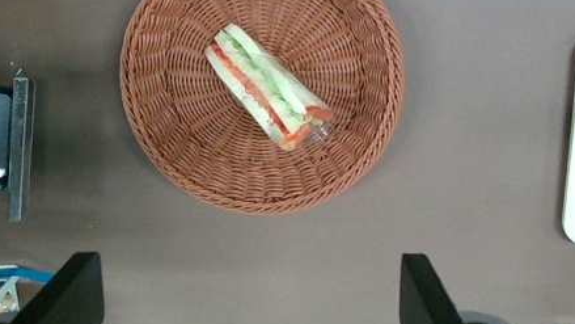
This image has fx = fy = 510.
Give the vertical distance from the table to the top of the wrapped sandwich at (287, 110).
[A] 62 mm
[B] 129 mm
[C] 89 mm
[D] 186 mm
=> B
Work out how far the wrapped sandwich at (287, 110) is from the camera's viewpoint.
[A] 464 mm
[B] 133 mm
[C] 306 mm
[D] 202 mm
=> A
